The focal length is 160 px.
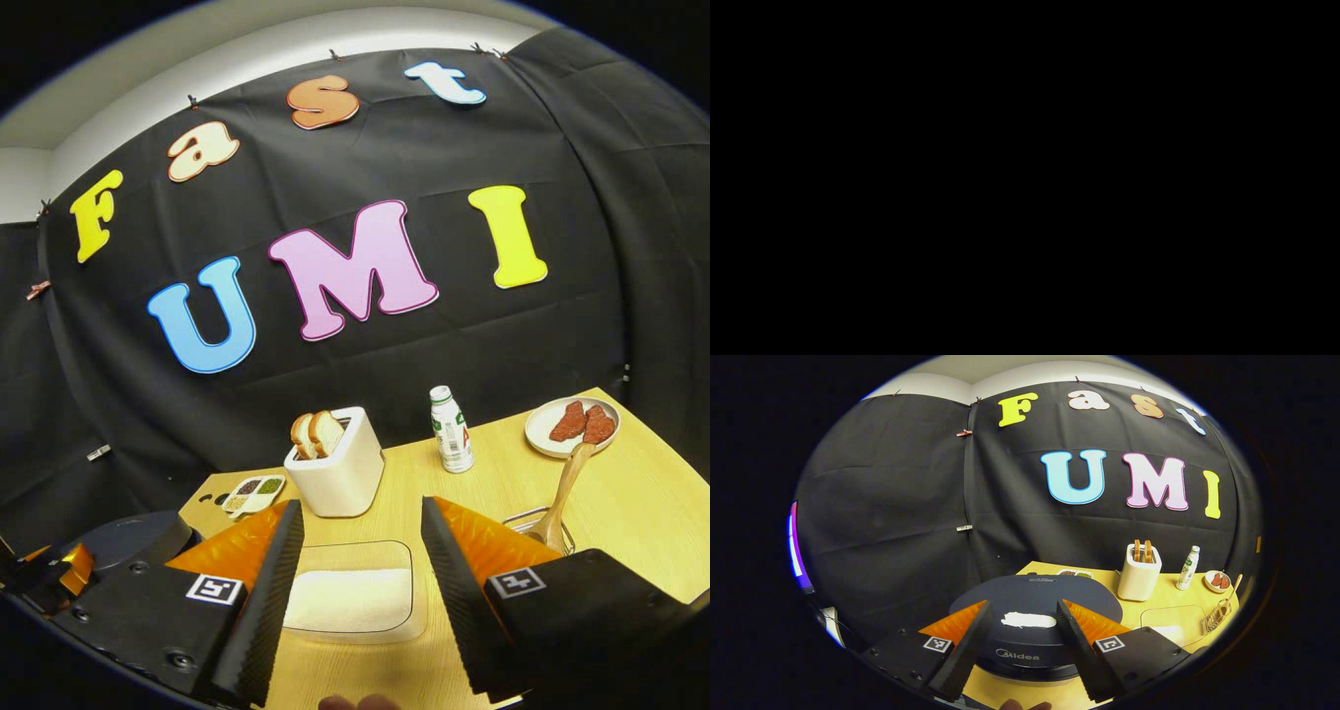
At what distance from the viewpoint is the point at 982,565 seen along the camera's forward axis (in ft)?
3.313

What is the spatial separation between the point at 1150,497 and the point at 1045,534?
587 millimetres

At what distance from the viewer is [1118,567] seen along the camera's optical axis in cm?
70.5

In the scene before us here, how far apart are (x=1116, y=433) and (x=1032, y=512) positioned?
0.667 m

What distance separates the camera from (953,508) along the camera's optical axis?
856mm

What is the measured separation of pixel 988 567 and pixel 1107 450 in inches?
41.22

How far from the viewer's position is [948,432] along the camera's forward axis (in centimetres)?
71.8

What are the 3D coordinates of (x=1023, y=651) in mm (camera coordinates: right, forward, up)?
(-1, 101, -116)

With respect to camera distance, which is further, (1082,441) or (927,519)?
(927,519)

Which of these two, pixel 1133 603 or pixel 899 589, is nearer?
pixel 1133 603

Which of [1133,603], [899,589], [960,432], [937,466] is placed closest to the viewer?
[1133,603]

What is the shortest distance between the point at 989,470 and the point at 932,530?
1.673ft

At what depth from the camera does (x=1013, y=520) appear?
0.867m

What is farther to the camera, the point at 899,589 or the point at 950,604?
the point at 950,604

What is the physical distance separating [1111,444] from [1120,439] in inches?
2.44

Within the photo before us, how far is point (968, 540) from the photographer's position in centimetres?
96.4

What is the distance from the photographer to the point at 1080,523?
744 millimetres

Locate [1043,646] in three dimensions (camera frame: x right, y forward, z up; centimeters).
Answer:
(1.6, 9.9, -10.5)

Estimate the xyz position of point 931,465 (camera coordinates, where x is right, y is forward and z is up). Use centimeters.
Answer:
(-52.3, 68.5, 44.5)

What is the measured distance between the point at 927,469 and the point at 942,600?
0.859 meters

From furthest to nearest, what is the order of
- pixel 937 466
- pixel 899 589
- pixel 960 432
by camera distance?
1. pixel 960 432
2. pixel 937 466
3. pixel 899 589

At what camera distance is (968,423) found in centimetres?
80.5

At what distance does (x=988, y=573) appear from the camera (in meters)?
1.021
